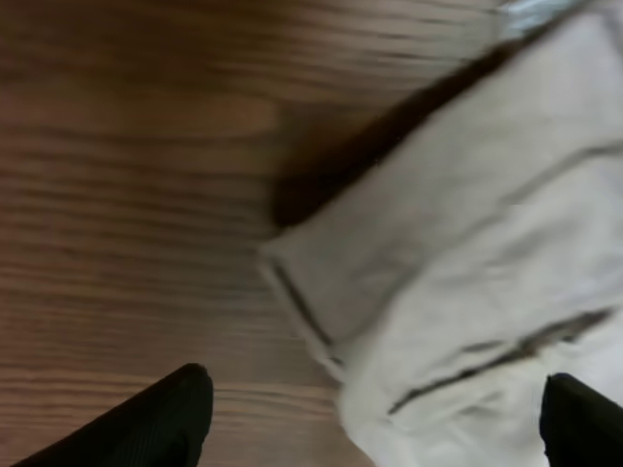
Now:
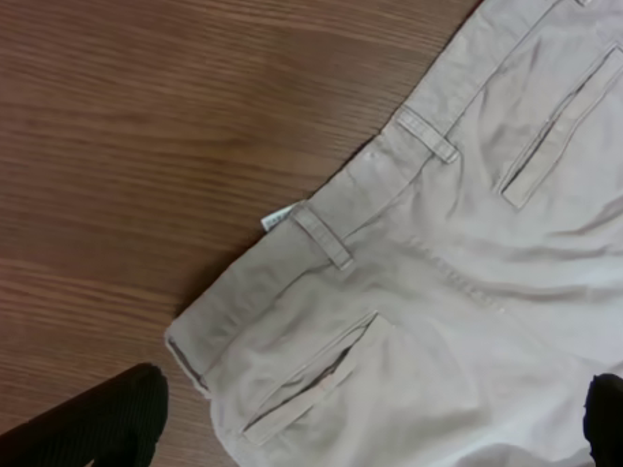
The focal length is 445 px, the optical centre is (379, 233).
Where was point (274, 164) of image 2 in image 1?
[98, 119]
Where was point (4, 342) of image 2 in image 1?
out of view
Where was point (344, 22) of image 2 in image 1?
out of view
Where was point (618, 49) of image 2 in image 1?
out of view
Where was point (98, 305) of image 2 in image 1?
out of view
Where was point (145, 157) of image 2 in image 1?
out of view
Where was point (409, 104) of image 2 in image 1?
out of view
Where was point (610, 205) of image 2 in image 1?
out of view
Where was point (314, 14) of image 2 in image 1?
out of view
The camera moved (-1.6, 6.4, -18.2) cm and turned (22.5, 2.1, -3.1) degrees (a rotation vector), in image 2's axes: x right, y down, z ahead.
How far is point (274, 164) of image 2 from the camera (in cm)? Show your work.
Match in image 1: (98, 119)
Lens distortion: small
With the camera's turn undone = (98, 119) rotated by (-22.5, -2.1, 3.1) degrees = (85, 281)
Shift in x = 85 - 274 = -189 px
Pixels from centre = 85 - 379 = -294 px
Depth = (focal length · move right - pixels from centre · move ahead) / shift = (445 · (-1.6) - (-294) · (-18.2)) / (-189) = (-712 - 5350.8) / (-189) = -6062.8 / (-189) = 32.1 cm
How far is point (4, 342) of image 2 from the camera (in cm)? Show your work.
Match in image 1: out of view, so can't triangulate
Depth by eye ≈ 31.5 cm
